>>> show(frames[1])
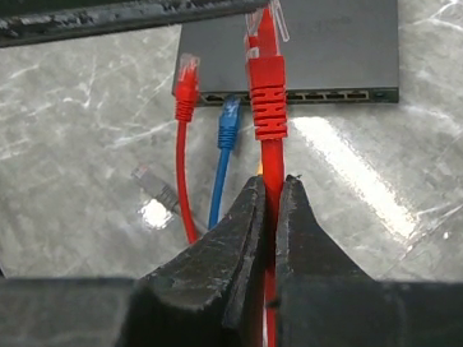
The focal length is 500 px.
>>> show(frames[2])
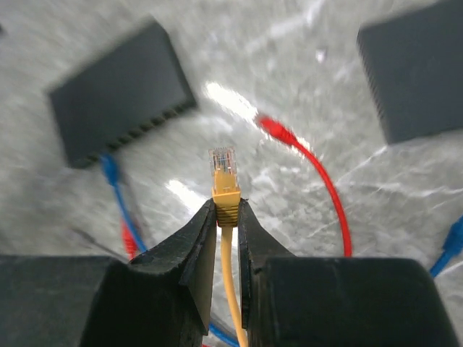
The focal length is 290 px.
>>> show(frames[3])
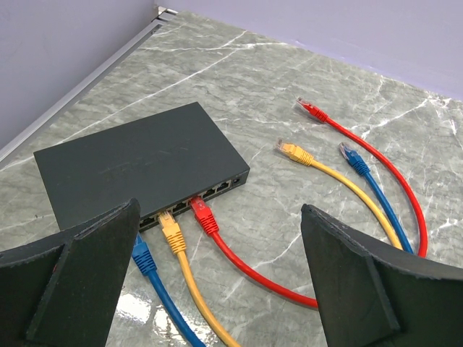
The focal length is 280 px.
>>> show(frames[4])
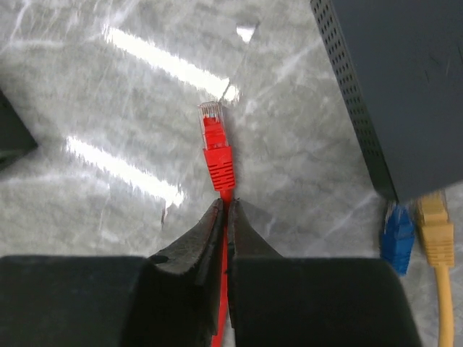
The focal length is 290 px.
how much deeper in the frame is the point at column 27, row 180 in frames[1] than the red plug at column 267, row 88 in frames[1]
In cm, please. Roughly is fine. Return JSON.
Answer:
{"answer_cm": 28}
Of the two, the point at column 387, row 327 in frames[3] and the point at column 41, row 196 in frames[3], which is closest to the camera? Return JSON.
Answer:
{"answer": "point at column 387, row 327 in frames[3]"}
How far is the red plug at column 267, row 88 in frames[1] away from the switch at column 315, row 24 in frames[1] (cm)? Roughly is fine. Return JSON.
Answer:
{"answer_cm": 23}
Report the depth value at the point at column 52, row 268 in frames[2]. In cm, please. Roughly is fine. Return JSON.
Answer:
{"answer_cm": 3}
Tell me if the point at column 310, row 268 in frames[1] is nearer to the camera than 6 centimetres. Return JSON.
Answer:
{"answer": false}
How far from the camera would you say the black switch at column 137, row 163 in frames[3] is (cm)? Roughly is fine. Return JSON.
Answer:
{"answer_cm": 24}
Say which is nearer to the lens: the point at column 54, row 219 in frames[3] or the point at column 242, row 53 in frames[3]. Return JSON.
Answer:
{"answer": "point at column 54, row 219 in frames[3]"}
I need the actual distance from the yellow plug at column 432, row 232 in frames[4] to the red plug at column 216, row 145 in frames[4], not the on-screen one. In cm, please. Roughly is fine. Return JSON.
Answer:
{"answer_cm": 11}
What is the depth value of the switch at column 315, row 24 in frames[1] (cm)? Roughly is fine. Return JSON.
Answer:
{"answer_cm": 34}
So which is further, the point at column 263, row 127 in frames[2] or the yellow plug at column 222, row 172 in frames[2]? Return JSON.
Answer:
{"answer": "point at column 263, row 127 in frames[2]"}
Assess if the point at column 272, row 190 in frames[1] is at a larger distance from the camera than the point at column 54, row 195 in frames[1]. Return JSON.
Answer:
{"answer": false}
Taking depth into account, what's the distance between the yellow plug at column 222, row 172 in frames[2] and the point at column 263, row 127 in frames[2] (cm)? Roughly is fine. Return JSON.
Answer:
{"answer_cm": 15}
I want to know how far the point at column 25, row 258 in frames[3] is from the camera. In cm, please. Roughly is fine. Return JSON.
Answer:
{"answer_cm": 7}
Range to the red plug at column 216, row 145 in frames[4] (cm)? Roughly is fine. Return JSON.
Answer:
{"answer_cm": 14}
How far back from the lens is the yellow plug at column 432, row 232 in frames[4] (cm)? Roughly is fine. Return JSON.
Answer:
{"answer_cm": 14}
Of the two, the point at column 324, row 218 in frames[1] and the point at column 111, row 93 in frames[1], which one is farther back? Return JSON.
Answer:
{"answer": "point at column 111, row 93 in frames[1]"}
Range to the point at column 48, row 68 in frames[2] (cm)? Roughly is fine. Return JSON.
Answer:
{"answer_cm": 37}
